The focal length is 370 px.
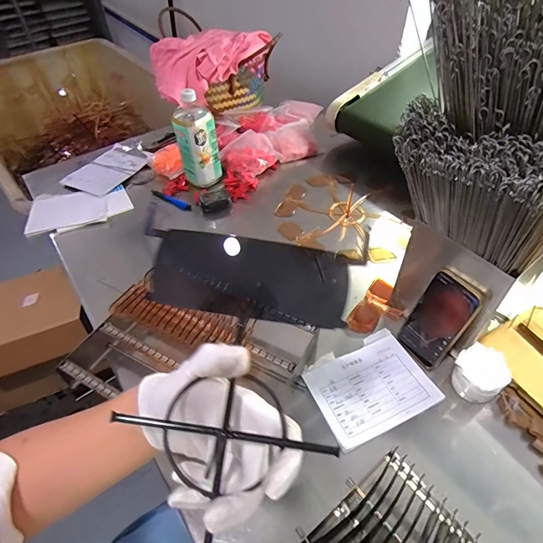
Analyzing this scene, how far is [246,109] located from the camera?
3.537ft

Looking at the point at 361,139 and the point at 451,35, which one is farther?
the point at 361,139

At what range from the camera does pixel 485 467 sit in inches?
19.63

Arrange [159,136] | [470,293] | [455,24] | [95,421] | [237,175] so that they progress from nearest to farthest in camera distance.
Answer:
1. [95,421]
2. [455,24]
3. [470,293]
4. [237,175]
5. [159,136]

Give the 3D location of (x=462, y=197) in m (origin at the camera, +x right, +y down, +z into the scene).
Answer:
(0.229, -0.090, 0.442)

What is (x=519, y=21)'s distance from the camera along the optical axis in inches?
14.37

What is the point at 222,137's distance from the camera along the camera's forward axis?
1011 millimetres

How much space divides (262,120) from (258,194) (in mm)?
206

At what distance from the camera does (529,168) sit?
1.259 ft

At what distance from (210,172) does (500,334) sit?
708mm

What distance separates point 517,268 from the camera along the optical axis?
1.473 ft

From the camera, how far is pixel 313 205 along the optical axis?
3.032 ft

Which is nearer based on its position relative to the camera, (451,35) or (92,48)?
(451,35)

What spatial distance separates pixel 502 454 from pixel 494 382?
9.6 centimetres

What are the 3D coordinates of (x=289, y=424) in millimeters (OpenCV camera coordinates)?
(14, 112, 275)

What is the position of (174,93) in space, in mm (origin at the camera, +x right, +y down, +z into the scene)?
(-245, -453, 941)

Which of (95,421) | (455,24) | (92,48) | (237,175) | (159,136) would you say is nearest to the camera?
(95,421)

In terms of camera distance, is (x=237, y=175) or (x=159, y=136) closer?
(x=237, y=175)

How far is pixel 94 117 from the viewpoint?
150.6 centimetres

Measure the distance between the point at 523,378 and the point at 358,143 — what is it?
2.393 feet

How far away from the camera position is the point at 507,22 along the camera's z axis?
37.1 centimetres

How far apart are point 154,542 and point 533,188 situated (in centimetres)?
59.6

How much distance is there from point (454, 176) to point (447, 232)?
3.63 inches
